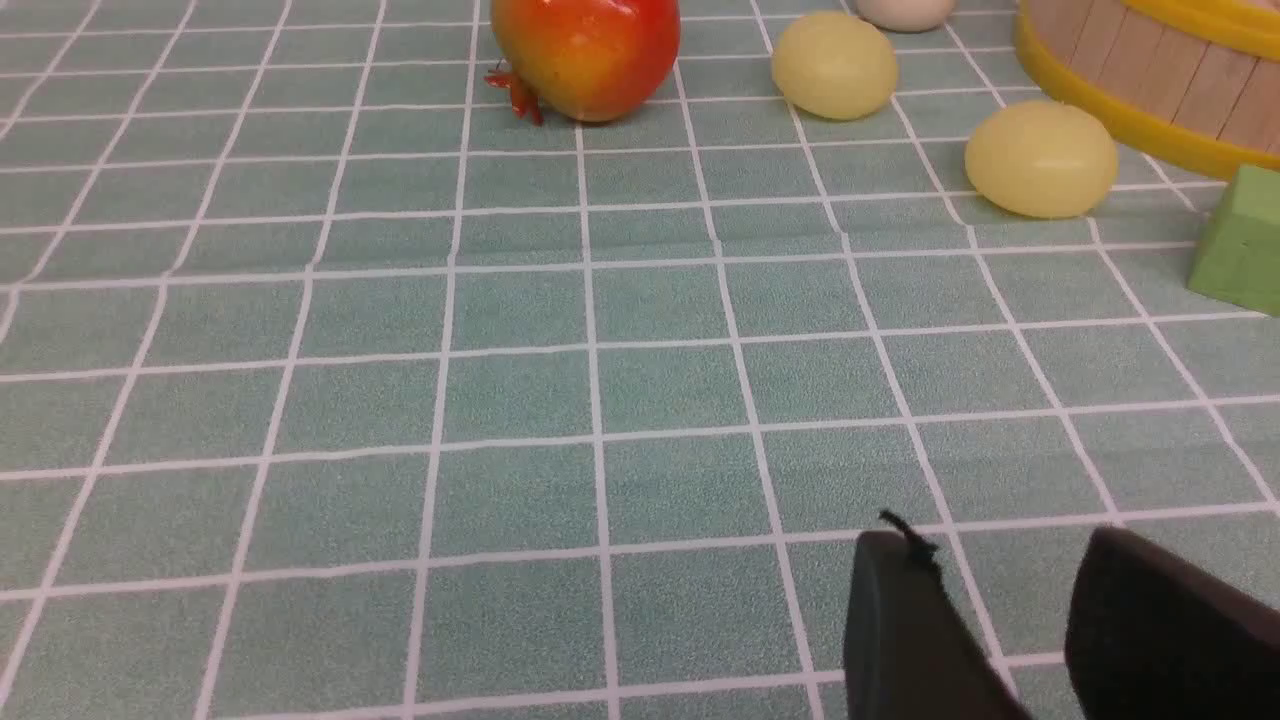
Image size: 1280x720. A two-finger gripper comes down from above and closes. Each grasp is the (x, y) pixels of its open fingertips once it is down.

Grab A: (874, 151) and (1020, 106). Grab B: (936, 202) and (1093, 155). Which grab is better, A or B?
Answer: B

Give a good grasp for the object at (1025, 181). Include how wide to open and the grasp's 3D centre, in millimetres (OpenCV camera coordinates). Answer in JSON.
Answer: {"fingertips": [[933, 159], [1135, 212]], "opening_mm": 76, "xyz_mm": [149, -72, 349]}

